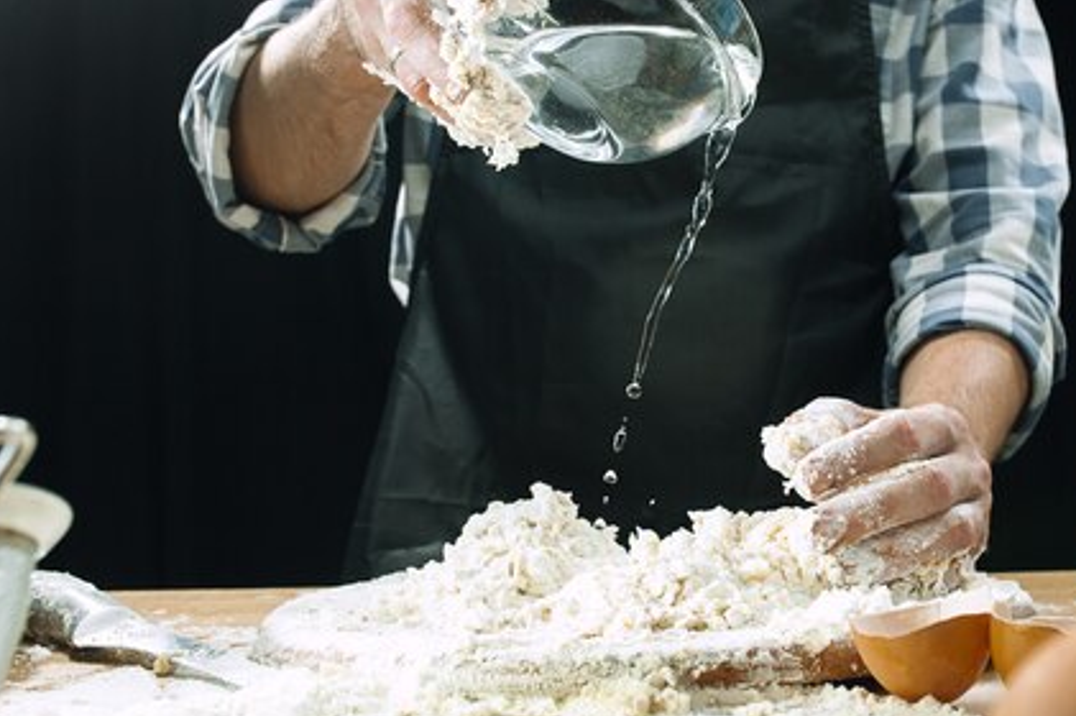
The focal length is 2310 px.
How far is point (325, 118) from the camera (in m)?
1.38
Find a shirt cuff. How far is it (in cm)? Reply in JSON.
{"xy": [992, 315], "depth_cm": 142.3}
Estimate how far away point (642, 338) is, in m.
1.48
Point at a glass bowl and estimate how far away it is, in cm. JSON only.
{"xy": [614, 26], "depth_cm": 111.0}
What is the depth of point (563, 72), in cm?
115.0
